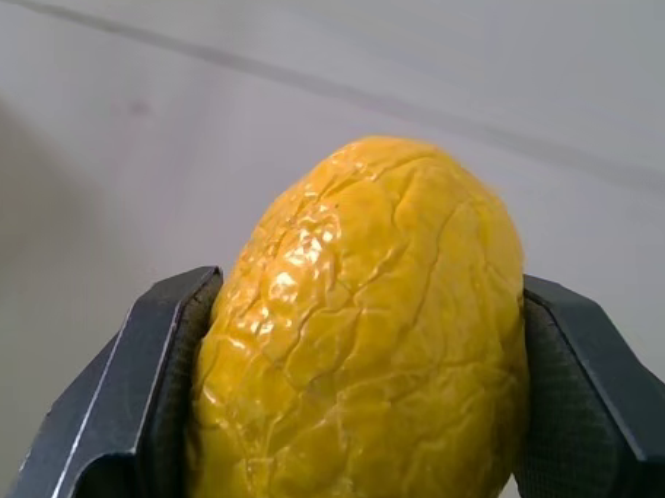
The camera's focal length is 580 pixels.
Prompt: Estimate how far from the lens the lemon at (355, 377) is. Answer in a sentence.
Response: The distance from the camera to the lemon at (355, 377) comes out to 6.2 cm.

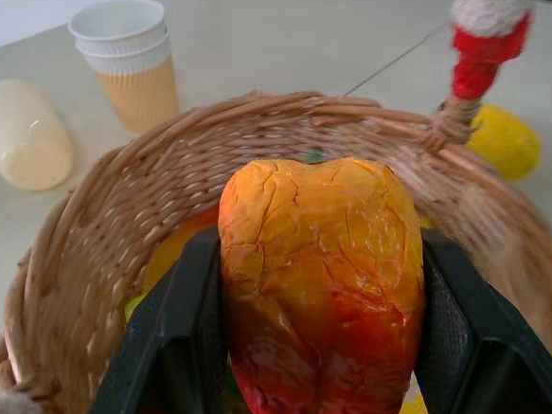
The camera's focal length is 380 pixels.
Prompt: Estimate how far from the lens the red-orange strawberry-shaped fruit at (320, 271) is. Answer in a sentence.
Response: The distance from the camera to the red-orange strawberry-shaped fruit at (320, 271) comes out to 7.3 cm.

